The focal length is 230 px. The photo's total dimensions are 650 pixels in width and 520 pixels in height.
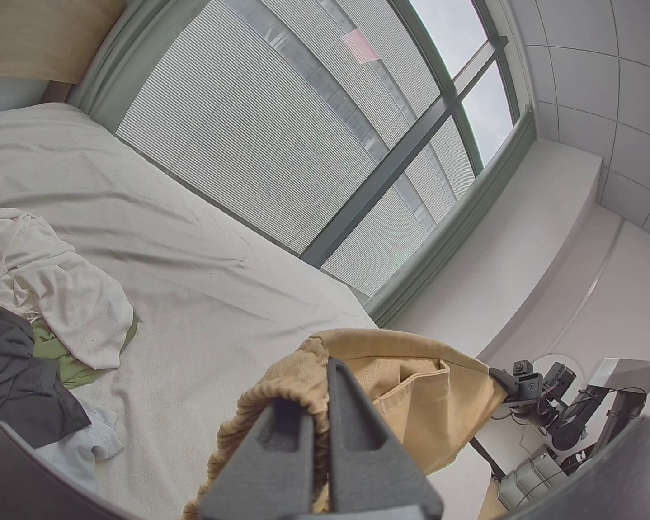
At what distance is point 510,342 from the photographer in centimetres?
189.8

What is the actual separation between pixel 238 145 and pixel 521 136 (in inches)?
99.15

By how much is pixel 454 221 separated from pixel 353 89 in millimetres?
1334

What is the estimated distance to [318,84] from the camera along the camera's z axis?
104.4 centimetres

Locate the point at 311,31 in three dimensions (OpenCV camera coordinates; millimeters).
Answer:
(-56, -1162, 867)

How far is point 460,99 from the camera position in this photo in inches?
52.40

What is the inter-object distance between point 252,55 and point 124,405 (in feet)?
4.310

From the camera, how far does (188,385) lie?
311 mm

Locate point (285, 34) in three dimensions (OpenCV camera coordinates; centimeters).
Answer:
(-18.3, -110.5, 83.2)

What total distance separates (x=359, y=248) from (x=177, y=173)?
1238 millimetres

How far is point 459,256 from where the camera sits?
2027 mm

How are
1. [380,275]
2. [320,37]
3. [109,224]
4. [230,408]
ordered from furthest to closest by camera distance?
[380,275] > [320,37] > [109,224] > [230,408]

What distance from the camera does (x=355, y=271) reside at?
1.775 m

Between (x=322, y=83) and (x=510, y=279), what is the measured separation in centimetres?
202.7

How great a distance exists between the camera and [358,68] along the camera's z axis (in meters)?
1.070

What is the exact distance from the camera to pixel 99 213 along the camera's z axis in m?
0.381

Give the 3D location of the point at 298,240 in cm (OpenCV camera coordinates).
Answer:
(-17.5, -13.0, 153.7)

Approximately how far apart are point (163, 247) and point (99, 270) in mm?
237

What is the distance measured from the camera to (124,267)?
1.187 ft

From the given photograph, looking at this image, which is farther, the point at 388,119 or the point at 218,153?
the point at 388,119

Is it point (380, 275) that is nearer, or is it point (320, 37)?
point (320, 37)

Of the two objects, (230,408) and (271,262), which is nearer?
(230,408)

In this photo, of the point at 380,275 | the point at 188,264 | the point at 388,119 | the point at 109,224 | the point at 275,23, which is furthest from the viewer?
the point at 380,275
